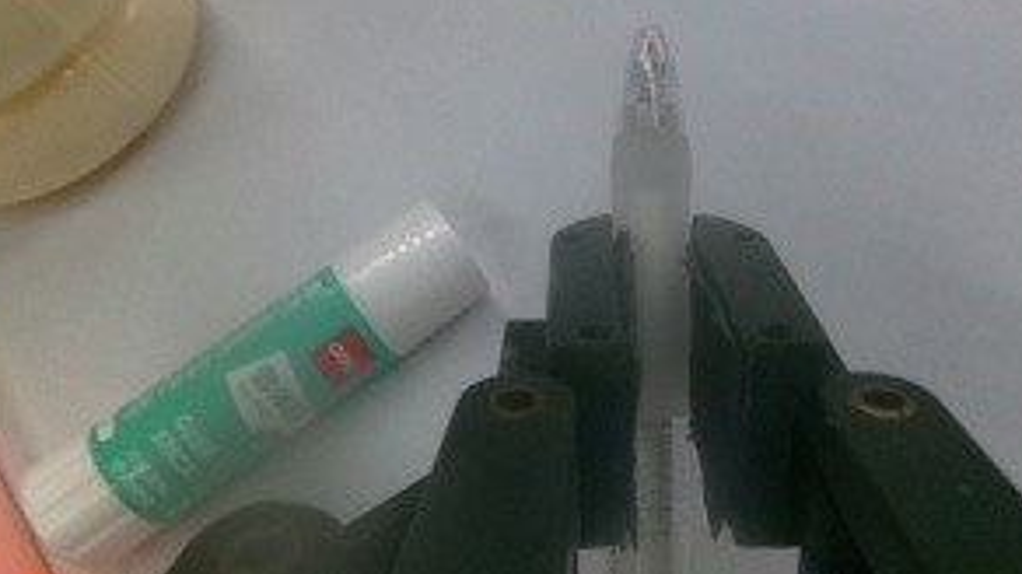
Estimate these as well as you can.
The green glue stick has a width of 2.3 cm.
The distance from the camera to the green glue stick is 15.4 cm.
